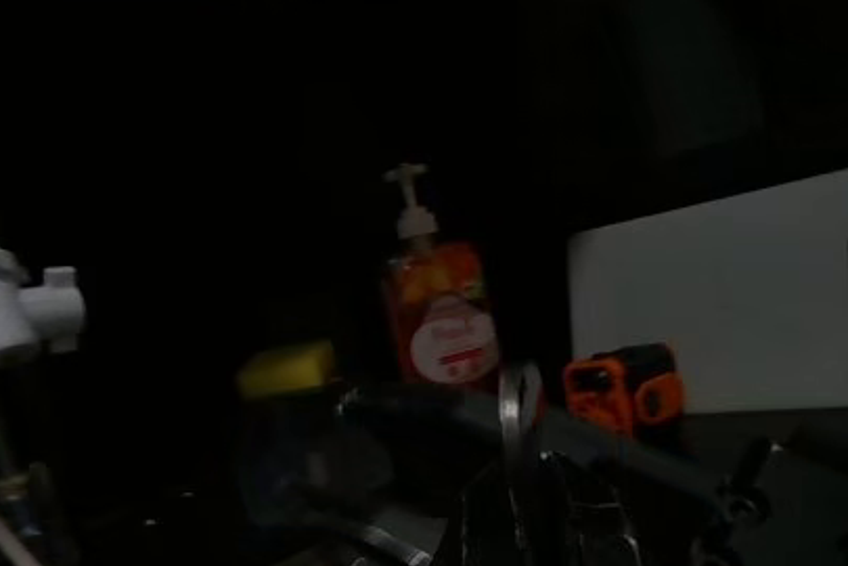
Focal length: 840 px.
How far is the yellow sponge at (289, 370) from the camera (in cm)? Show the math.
Real size ~ 8.1 cm
Endpoints: (238, 380), (333, 363)
Size in the image = sqrt((333 - 238)**2 + (380 - 363)**2) = 97 px
Distance = focal length * real size / size in the image = 840 * 8.1 / 97 = 70.1 cm
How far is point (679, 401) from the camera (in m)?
0.694
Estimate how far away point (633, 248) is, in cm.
80.4
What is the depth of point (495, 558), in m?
0.083
